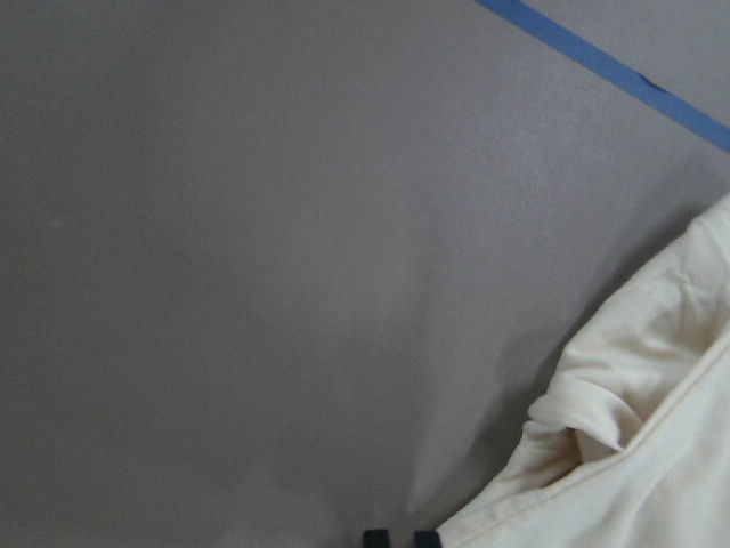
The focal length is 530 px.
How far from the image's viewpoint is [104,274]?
15.4 cm

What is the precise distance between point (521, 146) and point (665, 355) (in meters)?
0.090

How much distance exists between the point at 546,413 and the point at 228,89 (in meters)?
0.145

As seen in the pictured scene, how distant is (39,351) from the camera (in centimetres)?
14.8

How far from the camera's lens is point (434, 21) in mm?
187

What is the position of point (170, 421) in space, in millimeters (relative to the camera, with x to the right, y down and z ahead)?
(-57, 42, 154)

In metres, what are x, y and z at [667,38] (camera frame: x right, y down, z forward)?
(0.121, -0.096, 0.211)

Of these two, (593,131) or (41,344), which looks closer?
(41,344)

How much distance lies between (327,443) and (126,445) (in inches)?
2.29

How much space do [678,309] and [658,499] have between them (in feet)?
0.217

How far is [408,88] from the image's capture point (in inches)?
7.21

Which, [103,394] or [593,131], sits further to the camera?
[593,131]

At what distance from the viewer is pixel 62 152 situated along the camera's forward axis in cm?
15.4

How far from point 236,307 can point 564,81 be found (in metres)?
0.145

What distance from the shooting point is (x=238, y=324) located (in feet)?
0.531

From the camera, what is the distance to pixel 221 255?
16.2 centimetres

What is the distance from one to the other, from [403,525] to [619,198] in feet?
0.460

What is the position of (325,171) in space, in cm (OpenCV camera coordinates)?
(-1.3, -3.4, 17.2)

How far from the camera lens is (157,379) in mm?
155

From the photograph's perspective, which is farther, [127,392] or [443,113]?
[443,113]

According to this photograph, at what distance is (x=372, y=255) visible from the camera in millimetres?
174
